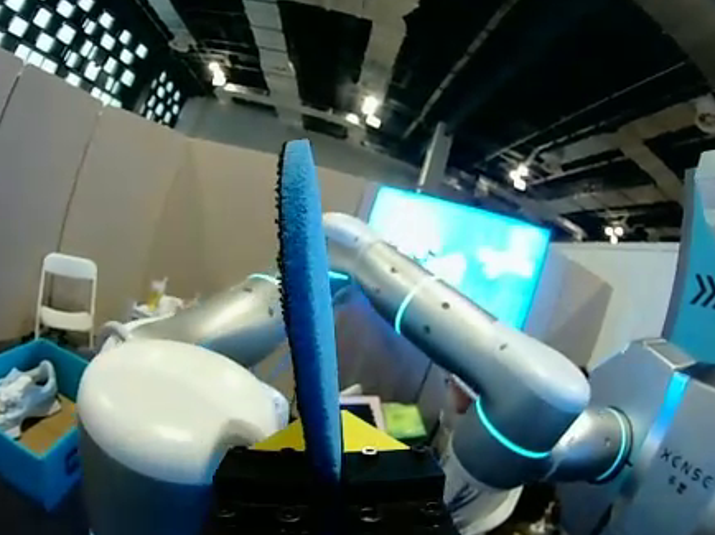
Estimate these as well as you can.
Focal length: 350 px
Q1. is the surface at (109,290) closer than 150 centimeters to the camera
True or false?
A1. False.

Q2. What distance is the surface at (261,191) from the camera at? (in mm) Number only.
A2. 2425

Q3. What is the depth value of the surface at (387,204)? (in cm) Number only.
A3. 207.6

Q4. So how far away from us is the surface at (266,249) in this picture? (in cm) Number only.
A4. 241.7

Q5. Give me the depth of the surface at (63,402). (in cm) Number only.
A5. 60.2

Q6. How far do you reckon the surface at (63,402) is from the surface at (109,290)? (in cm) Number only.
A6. 203.3

